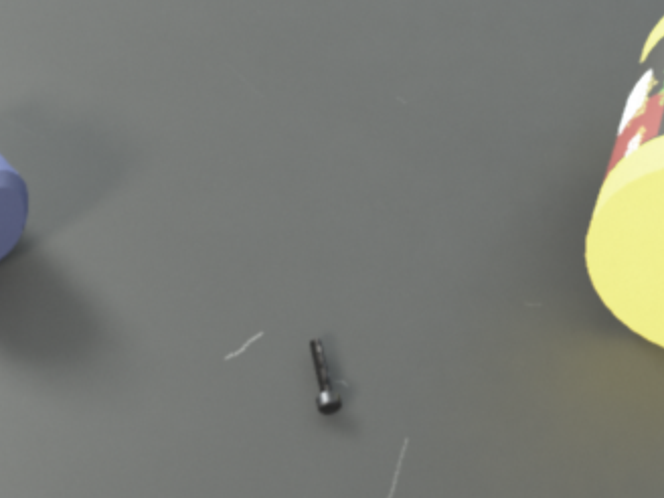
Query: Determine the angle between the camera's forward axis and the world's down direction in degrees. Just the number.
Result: 46
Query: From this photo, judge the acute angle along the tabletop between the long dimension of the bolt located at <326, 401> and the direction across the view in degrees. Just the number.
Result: 79
